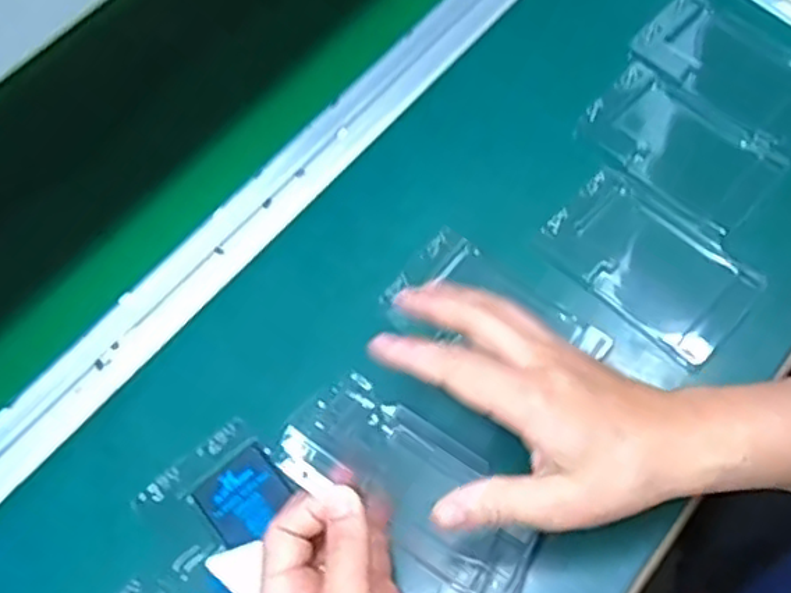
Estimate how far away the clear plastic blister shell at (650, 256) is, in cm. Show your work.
Edges: (567, 202), (734, 331)
Actual size ≈ 12.9 cm
Size in the image = sqrt((734 - 567)^2 + (331 - 202)^2) = 211 px
Focal length ≈ 800 px
Depth = focal length * actual size / size in the image = 800 * 12.9 / 211 = 48.9 cm
